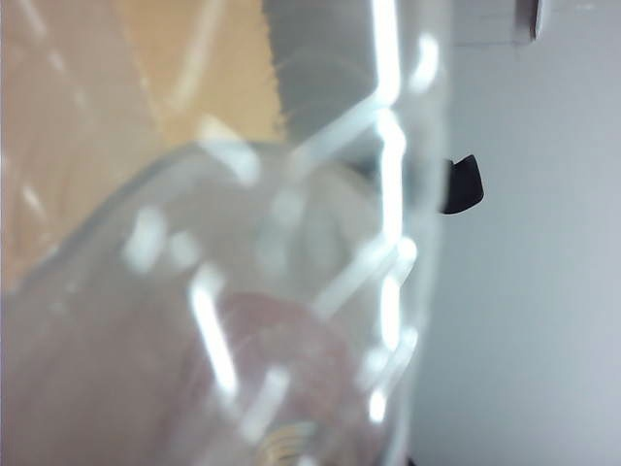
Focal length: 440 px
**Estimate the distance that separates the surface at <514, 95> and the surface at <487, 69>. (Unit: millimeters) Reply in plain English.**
In the real scene, the surface at <514, 95> and the surface at <487, 69> are separated by 140 mm, point to point.

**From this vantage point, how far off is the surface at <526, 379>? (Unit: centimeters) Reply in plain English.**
Measured from the camera, the surface at <526, 379> is 171.1 cm away.

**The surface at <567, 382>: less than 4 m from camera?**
yes

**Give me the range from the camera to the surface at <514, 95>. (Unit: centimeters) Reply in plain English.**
The distance from the camera to the surface at <514, 95> is 163.1 cm.

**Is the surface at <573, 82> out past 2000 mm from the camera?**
no

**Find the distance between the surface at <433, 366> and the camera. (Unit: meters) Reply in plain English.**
In this image, the depth of the surface at <433, 366> is roughly 1.807 m.

